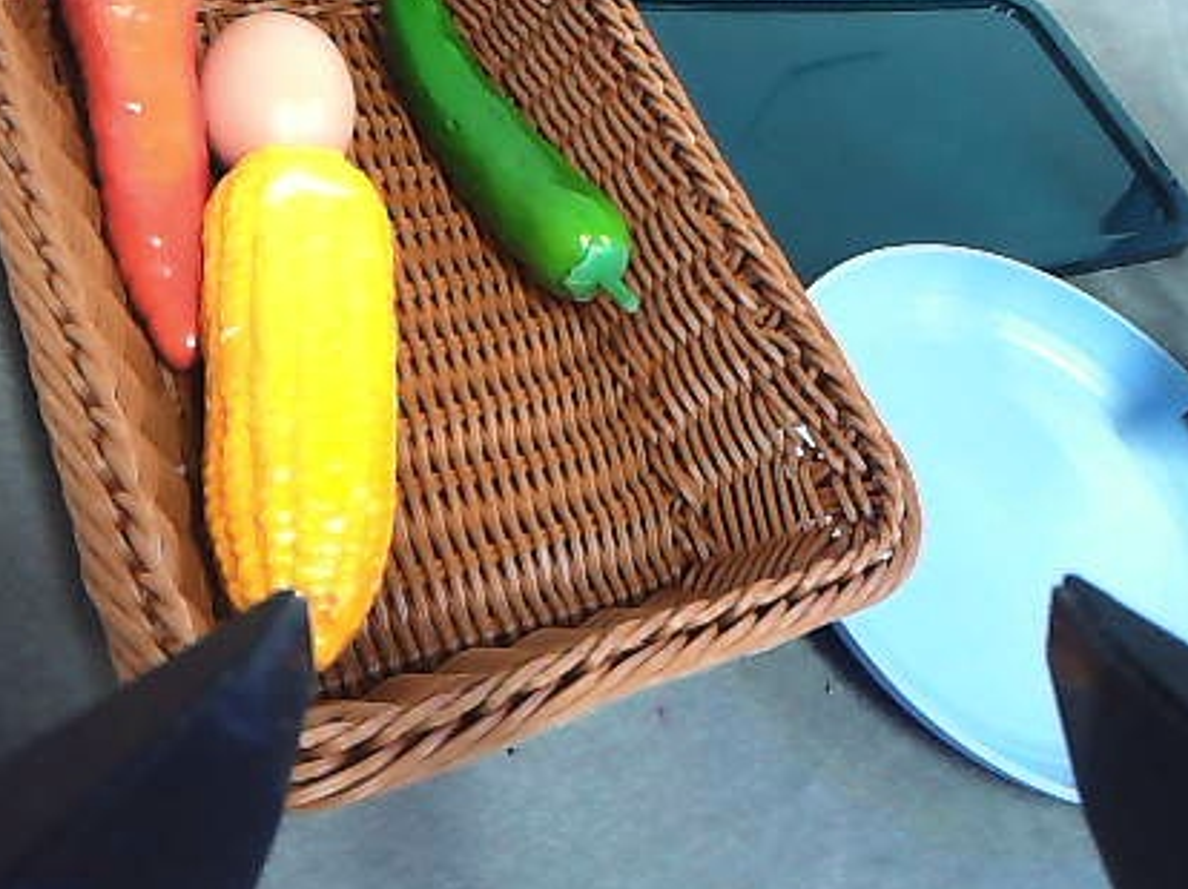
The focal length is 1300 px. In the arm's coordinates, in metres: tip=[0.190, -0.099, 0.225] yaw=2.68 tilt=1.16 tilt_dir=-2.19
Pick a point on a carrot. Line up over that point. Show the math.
Carrot: at (136, 90)
Going straight down, the gripper lands: below the image
Error right in the image ≈ -0.103 m
Error up in the image ≈ 0.217 m
Image right, in the arm's axes = (cos(yaw), sin(yaw)) = (cos(2.68), sin(2.68)) = (-0.895, 0.445)
Image up, in the arm's axes = (-sin(yaw), cos(yaw)) = (-0.445, -0.895)
Move = error right · image right + error up · image up = -0.103 · (-0.895, 0.445) + 0.217 · (-0.445, -0.895) = (-0.004, -0.240) m
Target = tip + move = (0.190, -0.099) + (-0.004, -0.240) = (0.186, -0.339) m
Distance to move = √((-0.004)² + (-0.240)²) = 0.240 m
Lined up to begin with (within 0.02 m)? 0.240 ≥ 0.02, so no
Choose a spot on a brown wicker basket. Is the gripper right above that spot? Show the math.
Brown wicker basket: at (693, 474)
Going straight down, the gripper lands: below the image
Error right in the image ≈ 0.067 m
Error up in the image ≈ 0.162 m
Image right, in the arm's axes = (cos(yaw), sin(yaw)) = (cos(2.68), sin(2.68)) = (-0.895, 0.445)
Image up, in the arm's axes = (-sin(yaw), cos(yaw)) = (-0.445, -0.895)
Move = error right · image right + error up · image up = 0.067 · (-0.895, 0.445) + 0.162 · (-0.445, -0.895) = (-0.132, -0.115) m
Target = tip + move = (0.190, -0.099) + (-0.132, -0.115) = (0.058, -0.214) m
Distance to move = √((-0.132)² + (-0.115)²) = 0.175 m
Lined up (within 0.02 m)? 0.175 ≥ 0.02, so no
